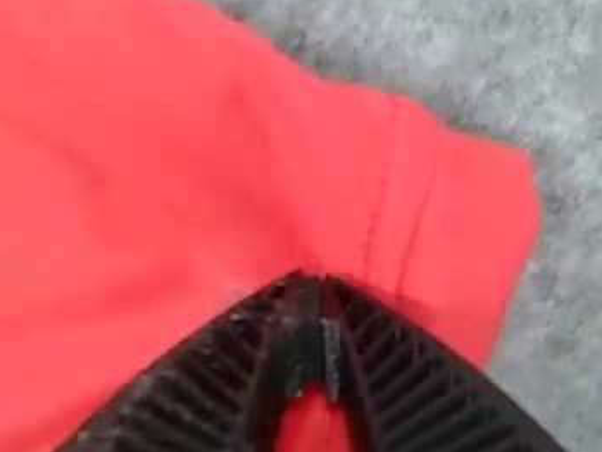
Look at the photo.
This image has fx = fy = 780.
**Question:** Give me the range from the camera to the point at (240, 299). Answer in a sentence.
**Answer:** The point at (240, 299) sits about 0.131 m away.

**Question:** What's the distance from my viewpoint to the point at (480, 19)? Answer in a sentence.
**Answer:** I'd say 0.129 m.

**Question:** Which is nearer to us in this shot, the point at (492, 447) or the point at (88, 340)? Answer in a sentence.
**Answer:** That's the point at (492, 447).

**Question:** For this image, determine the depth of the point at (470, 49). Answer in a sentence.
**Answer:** I'd say 0.130 m.

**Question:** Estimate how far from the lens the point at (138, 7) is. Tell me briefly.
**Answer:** Depth: 0.119 m.

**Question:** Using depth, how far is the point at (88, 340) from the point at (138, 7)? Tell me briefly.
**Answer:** Approximately 0.052 m.

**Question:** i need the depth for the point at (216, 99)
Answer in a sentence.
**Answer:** That's 0.121 m.

